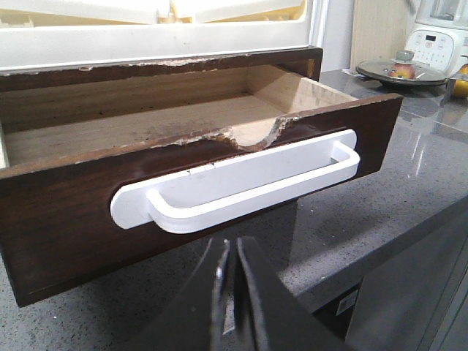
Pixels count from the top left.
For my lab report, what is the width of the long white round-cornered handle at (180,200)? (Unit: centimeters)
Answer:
3.8 cm
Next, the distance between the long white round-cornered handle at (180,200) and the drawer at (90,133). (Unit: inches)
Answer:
7.3 in
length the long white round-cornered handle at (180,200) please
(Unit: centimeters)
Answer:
17.9 cm
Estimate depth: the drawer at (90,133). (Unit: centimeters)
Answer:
36.7 cm
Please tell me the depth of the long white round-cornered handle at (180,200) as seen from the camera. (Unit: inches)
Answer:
9.0 in
